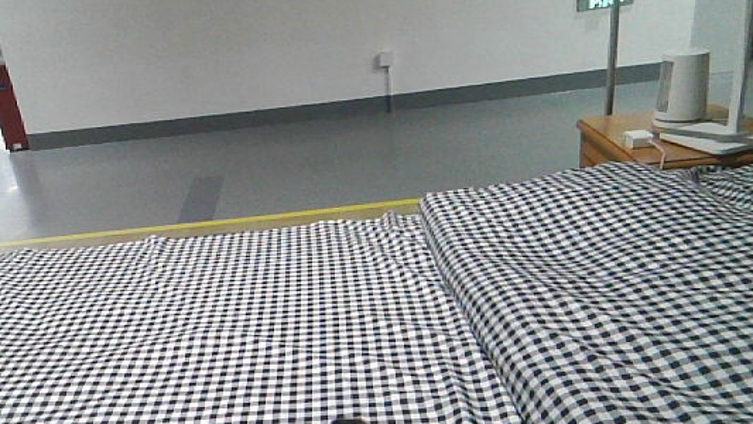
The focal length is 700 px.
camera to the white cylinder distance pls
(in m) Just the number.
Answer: 1.78
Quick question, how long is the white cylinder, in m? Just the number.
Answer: 0.18
